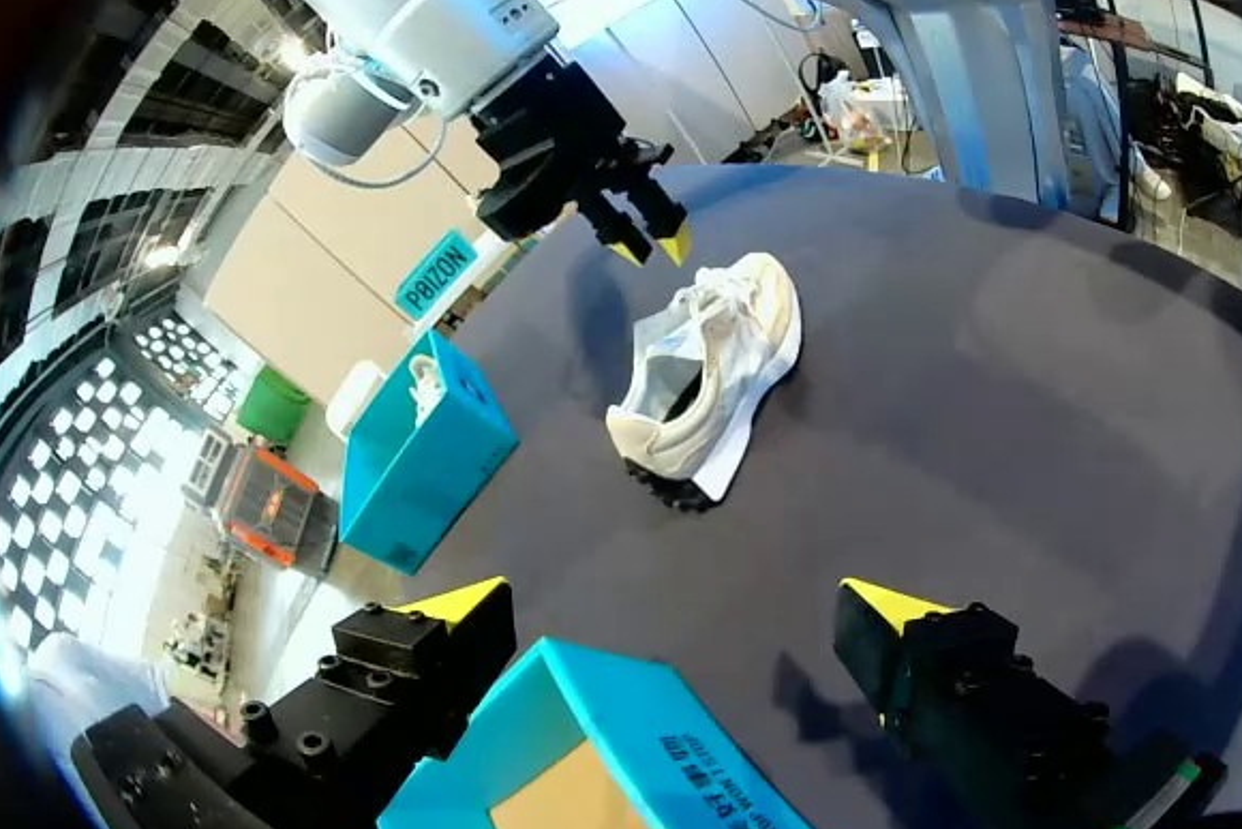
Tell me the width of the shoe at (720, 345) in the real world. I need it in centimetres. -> 14 cm
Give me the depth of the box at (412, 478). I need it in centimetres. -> 55 cm
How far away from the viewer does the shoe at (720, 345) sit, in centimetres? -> 38 cm
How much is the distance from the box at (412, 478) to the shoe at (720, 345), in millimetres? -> 467 mm
